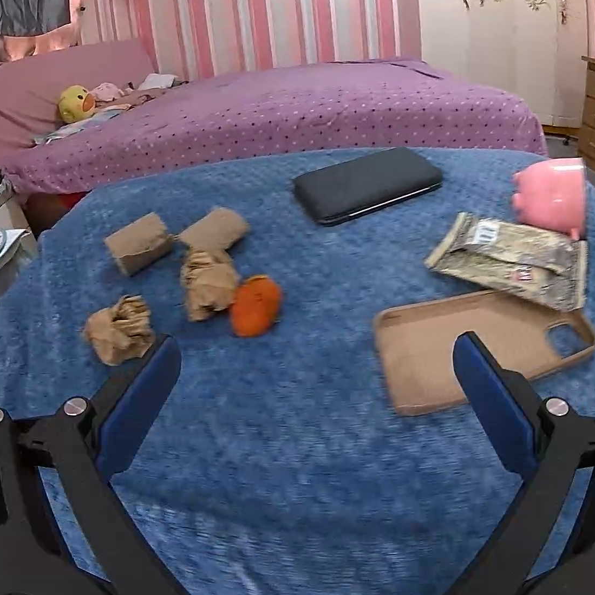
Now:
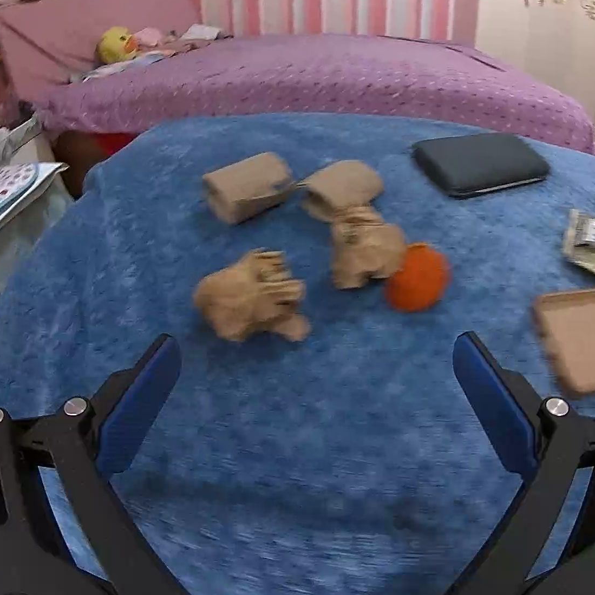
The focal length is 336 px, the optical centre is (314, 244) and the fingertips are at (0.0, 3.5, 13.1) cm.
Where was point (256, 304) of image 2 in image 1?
[114, 336]
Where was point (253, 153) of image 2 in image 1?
[145, 213]
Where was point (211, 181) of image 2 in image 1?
[107, 242]
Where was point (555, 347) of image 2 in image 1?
[385, 363]
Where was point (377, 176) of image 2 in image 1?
[243, 219]
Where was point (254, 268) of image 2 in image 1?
[116, 310]
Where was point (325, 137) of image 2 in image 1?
[219, 186]
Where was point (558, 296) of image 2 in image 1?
[407, 310]
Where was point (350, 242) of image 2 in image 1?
[188, 283]
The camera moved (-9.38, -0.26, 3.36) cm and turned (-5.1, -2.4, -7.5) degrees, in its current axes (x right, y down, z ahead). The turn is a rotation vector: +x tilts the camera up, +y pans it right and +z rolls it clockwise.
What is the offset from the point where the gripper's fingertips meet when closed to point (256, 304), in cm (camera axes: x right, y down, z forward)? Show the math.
Same point in image 1: (114, 336)
Lens distortion: too large to triangulate
Estimated depth ≈ 14.8 cm
Right of the camera = (x − centre x) × depth / focal length = (256 − 314) × 14.8 / 336 = -2.6 cm
Down from the camera = (y − centre y) × depth / focal length = (304 − 244) × 14.8 / 336 = 2.6 cm
Offset = (right, down, depth) − fingertips = (-2.6, 2.6, 14.8) − (0.0, 3.5, 13.1) = (-2.6, -0.9, 1.7) cm
Between the fingers? no
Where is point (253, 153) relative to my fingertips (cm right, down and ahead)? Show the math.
Same point in image 1: (145, 213)
Lens distortion: too large to triangulate
Estimated depth ≈ 31.8 cm
Right of the camera ≈ -6.1 cm
Down from the camera ≈ -8.9 cm
Offset = (right, down, depth) − fingertips = (-6.1, -8.9, 31.8) − (0.0, 3.5, 13.1) = (-6.1, -12.4, 18.7) cm
Between the fingers? no
